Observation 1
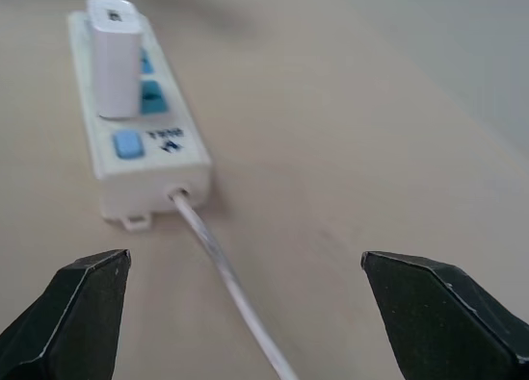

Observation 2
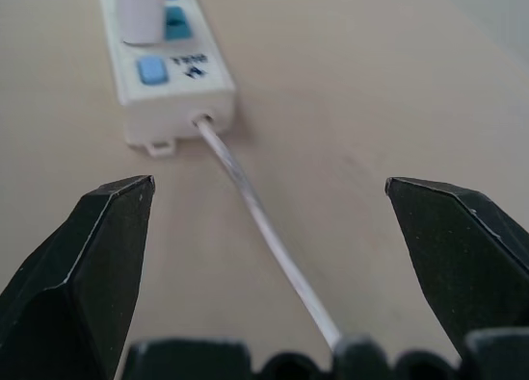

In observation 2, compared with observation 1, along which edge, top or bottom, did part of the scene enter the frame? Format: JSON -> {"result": "bottom"}
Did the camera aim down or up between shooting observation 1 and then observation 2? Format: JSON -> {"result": "down"}
